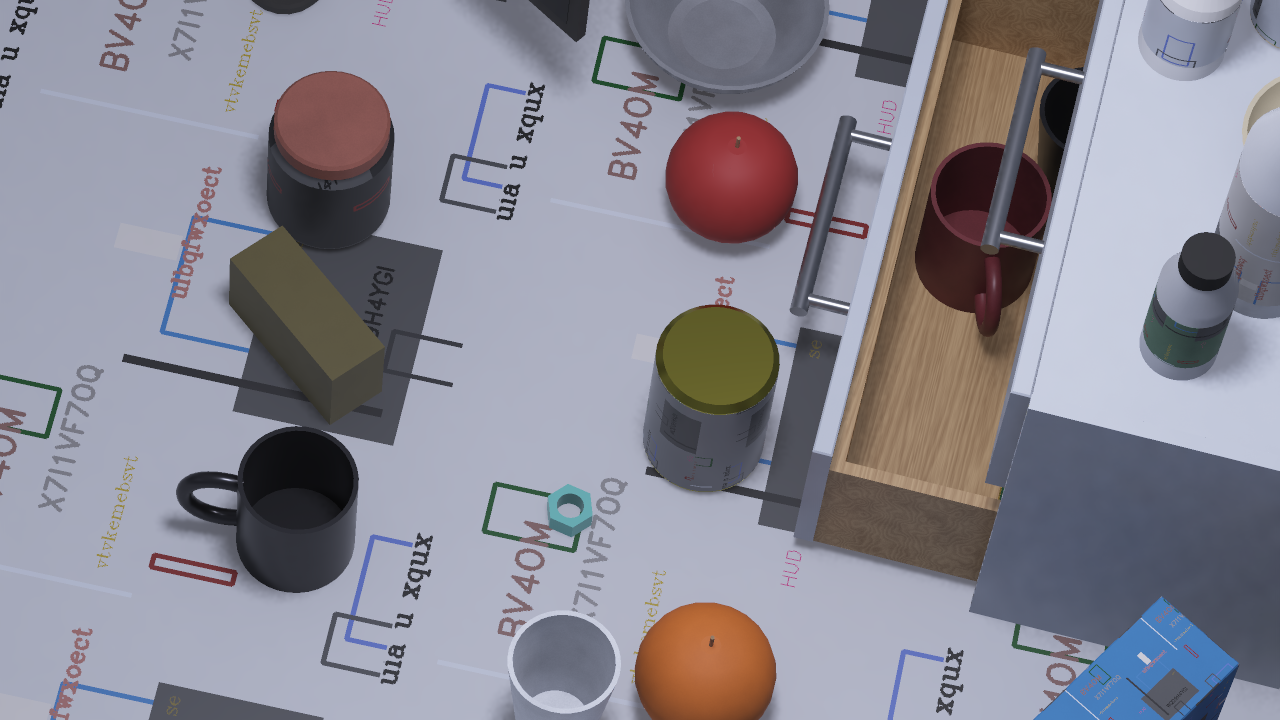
how far away is the mug at (962,227) from the camera in this shot
A rough figure will do.
Maybe 3.4 meters.
Checking: how far is the nut at (573,498) from the block at (306,325)? A rough figure will do.
Close to 0.2 meters.
Range to the block at (306,325)? A rough figure will do.
Estimated at 3.3 meters.
Tell me how far into the scene the jar at (330,160) sits, measured from the camera. A rough figure will do.
It's 3.3 meters away.
How far back from the lens is the nut at (573,498)? A rough figure will do.
About 3.3 meters from the camera.
Camera distance of pixel (199,694)? A rough figure will do.
Close to 3.3 meters.
